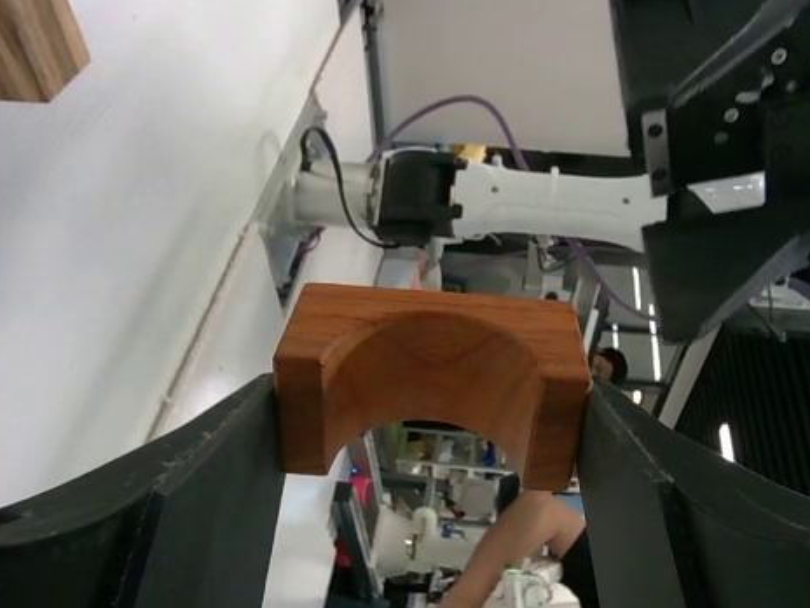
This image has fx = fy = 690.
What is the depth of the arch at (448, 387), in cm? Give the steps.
True span ≈ 6.0 cm
Edges: (275, 376), (585, 396)
Span in pixels = sqrt((585 - 275)^2 + (396 - 376)^2) = 311 px
Distance from the camera = focal length * true span / span in pixels = 690 * 6.0 / 311 = 13.3 cm
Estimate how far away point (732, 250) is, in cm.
25.4
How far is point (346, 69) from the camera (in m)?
0.820
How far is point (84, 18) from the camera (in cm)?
33.5
